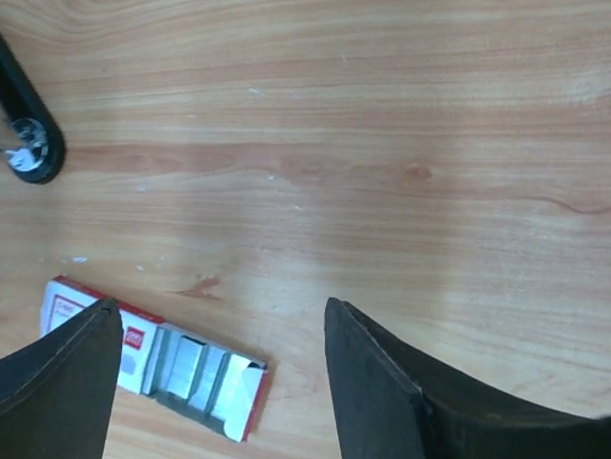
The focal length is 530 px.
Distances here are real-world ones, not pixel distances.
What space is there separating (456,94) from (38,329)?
0.799ft

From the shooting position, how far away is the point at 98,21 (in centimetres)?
26.1

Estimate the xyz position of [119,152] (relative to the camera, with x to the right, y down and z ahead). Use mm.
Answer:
(-96, -40, 260)

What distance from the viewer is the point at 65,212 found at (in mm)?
270

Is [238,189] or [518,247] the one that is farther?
[238,189]

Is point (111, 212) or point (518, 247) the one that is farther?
point (111, 212)

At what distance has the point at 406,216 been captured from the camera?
22.8 centimetres

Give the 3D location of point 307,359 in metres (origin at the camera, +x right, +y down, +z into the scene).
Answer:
(0.000, 0.059, 0.239)

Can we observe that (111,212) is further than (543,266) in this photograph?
Yes

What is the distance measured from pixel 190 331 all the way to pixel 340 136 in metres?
0.117

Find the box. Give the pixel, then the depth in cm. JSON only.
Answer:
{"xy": [155, 356], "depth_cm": 24.7}

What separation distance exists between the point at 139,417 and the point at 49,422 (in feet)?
0.640

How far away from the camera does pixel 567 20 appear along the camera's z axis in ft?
0.696

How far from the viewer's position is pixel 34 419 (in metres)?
0.077

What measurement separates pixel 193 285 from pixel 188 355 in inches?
1.33

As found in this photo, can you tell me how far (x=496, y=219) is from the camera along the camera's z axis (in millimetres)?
220

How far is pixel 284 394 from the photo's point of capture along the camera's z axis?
0.243 m

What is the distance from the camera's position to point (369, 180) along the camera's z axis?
0.231 meters
